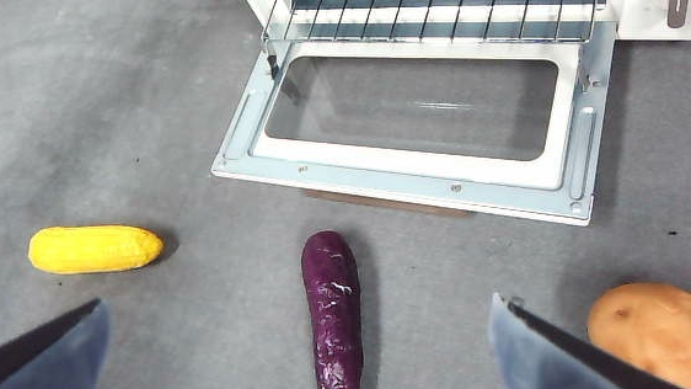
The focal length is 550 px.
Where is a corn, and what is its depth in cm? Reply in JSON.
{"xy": [95, 248], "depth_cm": 48.1}
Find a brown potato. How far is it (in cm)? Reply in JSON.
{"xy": [642, 334], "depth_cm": 30.4}
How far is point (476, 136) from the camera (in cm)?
44.5
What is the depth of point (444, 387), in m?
0.377
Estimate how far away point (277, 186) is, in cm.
49.2
